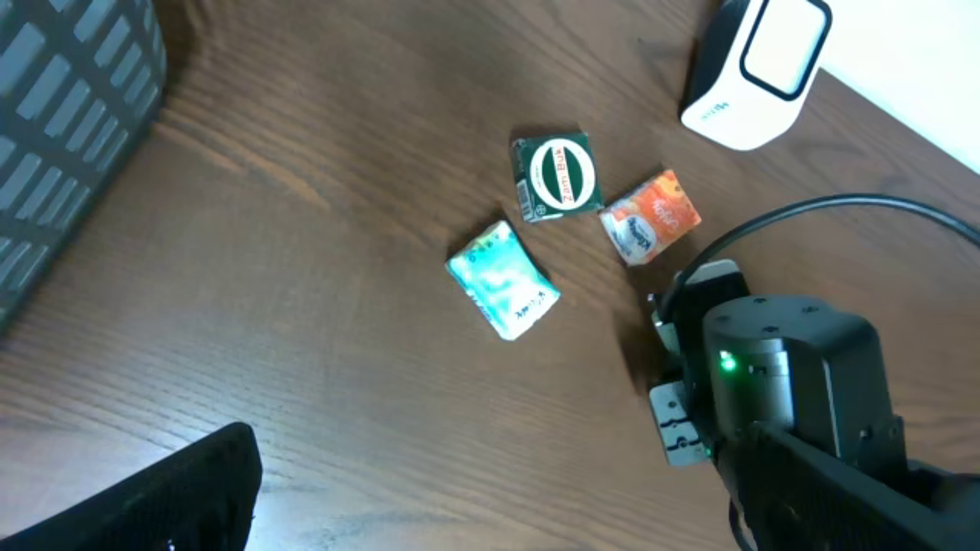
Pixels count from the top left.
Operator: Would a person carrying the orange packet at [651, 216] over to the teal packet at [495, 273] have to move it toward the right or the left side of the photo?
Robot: Left.
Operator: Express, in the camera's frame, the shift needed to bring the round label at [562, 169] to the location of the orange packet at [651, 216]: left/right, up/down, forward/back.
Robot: Right by 7.7 centimeters, then down by 3.5 centimeters, then forward by 2.2 centimeters.
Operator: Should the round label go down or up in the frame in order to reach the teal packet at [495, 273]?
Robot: Down.
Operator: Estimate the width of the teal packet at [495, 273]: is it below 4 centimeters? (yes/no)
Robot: No.
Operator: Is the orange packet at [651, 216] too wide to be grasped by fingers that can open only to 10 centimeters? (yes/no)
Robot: No.
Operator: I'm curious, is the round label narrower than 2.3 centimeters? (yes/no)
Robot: No.
